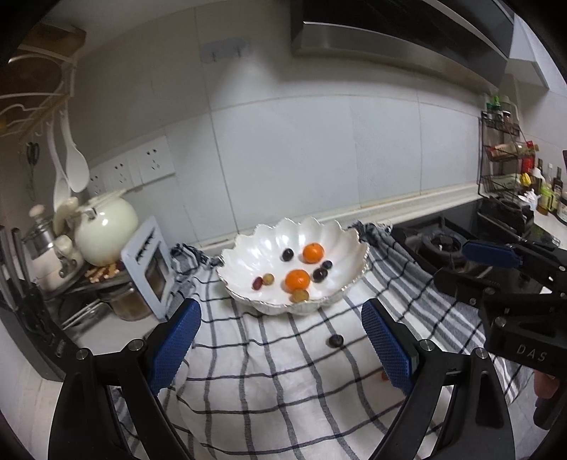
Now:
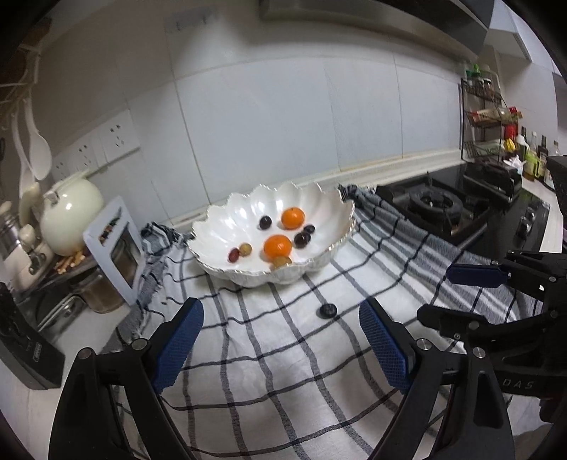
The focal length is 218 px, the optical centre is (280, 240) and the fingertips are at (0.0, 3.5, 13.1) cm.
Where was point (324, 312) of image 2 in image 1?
[333, 341]
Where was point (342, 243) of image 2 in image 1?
[355, 283]
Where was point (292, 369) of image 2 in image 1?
[300, 387]
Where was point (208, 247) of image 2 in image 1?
[235, 273]
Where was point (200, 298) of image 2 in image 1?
[224, 319]
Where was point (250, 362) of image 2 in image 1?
[265, 378]
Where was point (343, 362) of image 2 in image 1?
[343, 384]
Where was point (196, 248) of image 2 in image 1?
[224, 274]
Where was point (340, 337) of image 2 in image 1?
[344, 364]
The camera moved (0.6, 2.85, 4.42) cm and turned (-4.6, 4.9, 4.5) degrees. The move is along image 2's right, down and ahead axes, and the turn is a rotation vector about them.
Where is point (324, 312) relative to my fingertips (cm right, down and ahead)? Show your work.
Same point in image 1: (333, 341)
Lens distortion: too large to triangulate
Depth by eye ≈ 25.5 cm
Right of the camera ≈ 5.4 cm
Down from the camera ≈ 8.8 cm
Offset = (right, down, depth) - fingertips = (5.4, 8.8, 25.5) - (0.0, 3.5, 13.1) = (5.4, 5.3, 12.4) cm
If I closed now, would that point be between the fingertips? no
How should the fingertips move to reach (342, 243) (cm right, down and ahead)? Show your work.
Same point in image 1: (355, 283)
Lens distortion: too large to triangulate
Depth by eye ≈ 28.9 cm
Right of the camera ≈ 8.4 cm
Down from the camera ≈ 0.4 cm
Offset = (right, down, depth) - fingertips = (8.4, 0.4, 28.9) - (0.0, 3.5, 13.1) = (8.4, -3.1, 15.8) cm
If I closed now, would that point be between the fingertips? no
